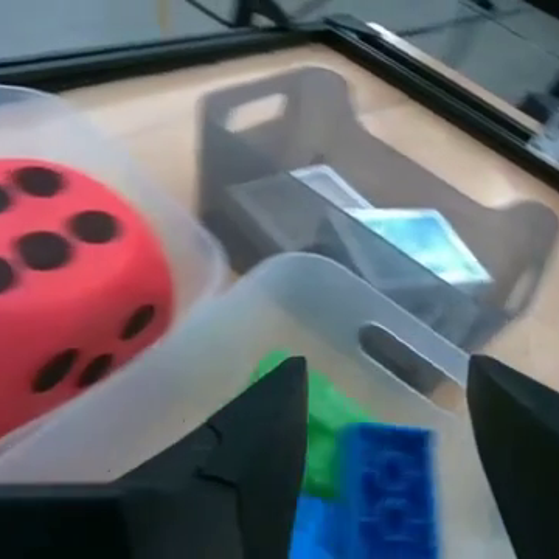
What horizontal-and-vertical displacement aligns the gripper with the red die at pixel (8, 295), in cm? Just the number. Positive means right and down. -10.6, -0.3
left or right to line up w/ the grey tray at pixel (519, 233)? right
Tell me whether the jaws would still fall short of the grey tray at pixel (519, 233) once pushed 50 cm along their axis. no
